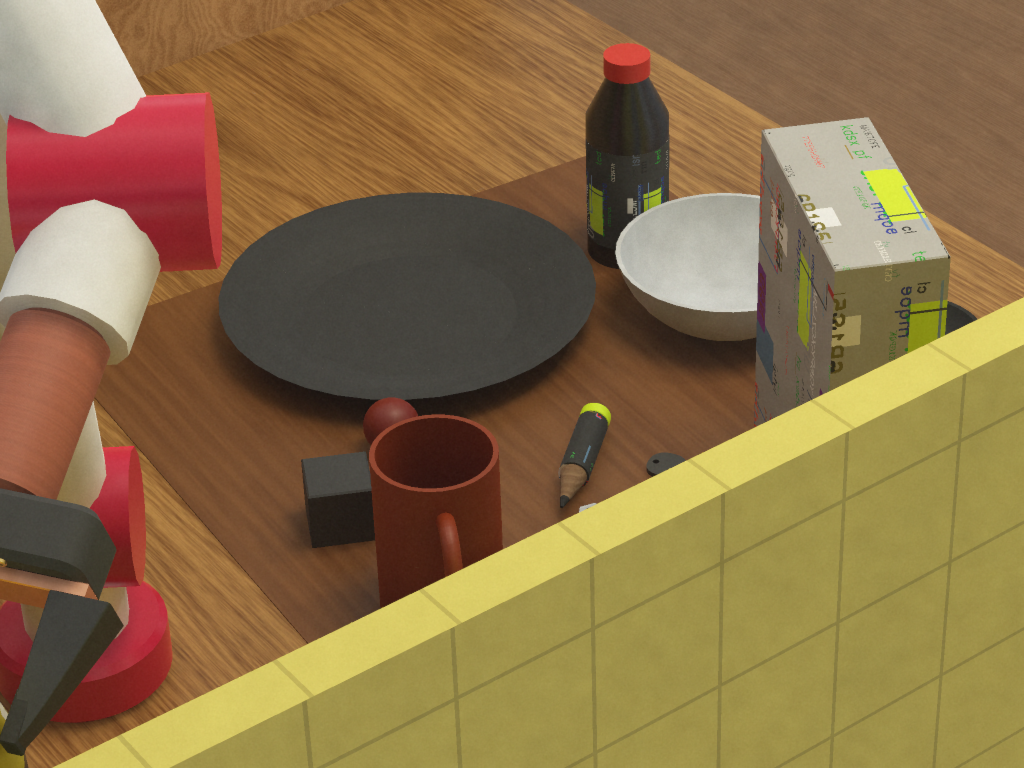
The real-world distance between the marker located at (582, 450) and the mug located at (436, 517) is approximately 0.2m.
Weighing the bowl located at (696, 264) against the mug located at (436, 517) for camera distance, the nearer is the mug.
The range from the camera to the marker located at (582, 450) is 1.6m.
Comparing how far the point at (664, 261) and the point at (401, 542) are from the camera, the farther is the point at (664, 261).
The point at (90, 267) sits 1.1m from the camera.
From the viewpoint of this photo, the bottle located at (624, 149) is 1.8m away.
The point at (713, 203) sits 1.8m from the camera.
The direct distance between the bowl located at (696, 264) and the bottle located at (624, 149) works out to 0.1m.
